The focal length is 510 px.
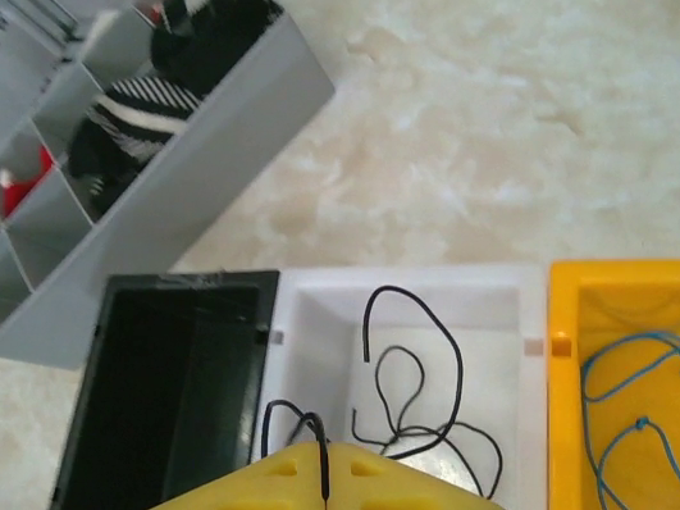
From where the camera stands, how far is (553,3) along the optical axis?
337 millimetres

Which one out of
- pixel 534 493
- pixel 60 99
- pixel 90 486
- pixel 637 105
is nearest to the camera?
pixel 534 493

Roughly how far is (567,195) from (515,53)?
0.357 ft

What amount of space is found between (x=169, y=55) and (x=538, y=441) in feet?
1.03

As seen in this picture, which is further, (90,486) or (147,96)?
(147,96)

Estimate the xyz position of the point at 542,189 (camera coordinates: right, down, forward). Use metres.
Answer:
(0.115, -0.037, 0.295)

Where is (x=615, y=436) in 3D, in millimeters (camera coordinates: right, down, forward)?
(127, 84, 232)

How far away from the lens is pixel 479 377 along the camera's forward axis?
26.7 centimetres

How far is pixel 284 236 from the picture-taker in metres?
0.35

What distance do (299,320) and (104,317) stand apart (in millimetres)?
126

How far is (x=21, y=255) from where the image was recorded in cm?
34.3

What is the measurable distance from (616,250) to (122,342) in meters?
0.28

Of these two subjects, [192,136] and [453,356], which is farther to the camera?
[192,136]

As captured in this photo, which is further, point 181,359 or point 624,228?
point 181,359

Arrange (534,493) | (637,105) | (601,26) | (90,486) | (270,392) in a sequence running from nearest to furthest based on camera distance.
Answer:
(534,493) → (270,392) → (90,486) → (637,105) → (601,26)

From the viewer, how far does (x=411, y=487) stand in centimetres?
7.1

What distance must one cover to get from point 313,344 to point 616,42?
0.25 meters

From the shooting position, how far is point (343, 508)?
0.217 feet

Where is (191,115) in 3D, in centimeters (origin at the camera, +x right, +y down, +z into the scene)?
(-9.7, -9.0, 32.9)

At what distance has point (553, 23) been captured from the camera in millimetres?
331

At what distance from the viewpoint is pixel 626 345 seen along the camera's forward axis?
0.800ft

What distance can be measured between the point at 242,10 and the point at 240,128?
0.07 meters

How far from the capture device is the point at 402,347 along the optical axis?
288 millimetres
